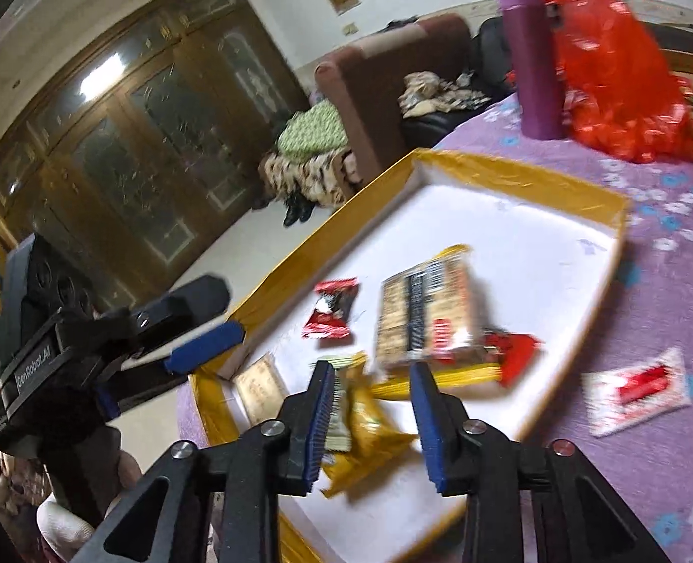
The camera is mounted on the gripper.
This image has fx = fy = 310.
I want to know how far the spot at pixel 407,406 is from the camera.
17.8 centimeters
Report the depth value at the spot at pixel 453,100.
110.3 centimeters
Between the spot at pixel 385,299 and the spot at pixel 405,406, which is further from where the shot was taken?
The spot at pixel 385,299
Which is farther out, the spot at pixel 354,77 or the spot at pixel 345,158?
The spot at pixel 345,158
Is distance camera to the spot at pixel 538,148 smaller than 13 centimeters?
Nope
